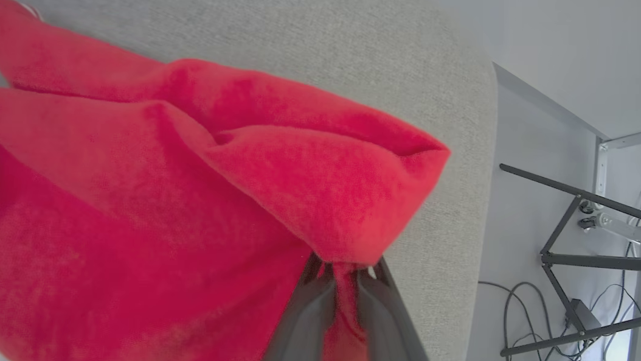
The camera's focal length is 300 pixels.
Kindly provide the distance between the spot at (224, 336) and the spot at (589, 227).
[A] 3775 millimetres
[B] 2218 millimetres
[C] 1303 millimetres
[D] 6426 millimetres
[C] 1303 millimetres
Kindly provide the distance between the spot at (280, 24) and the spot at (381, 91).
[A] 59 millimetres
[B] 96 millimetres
[B] 96 millimetres
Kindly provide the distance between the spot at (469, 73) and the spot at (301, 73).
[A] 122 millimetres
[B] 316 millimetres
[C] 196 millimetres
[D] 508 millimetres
[C] 196 millimetres
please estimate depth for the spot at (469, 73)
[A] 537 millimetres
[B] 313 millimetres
[B] 313 millimetres
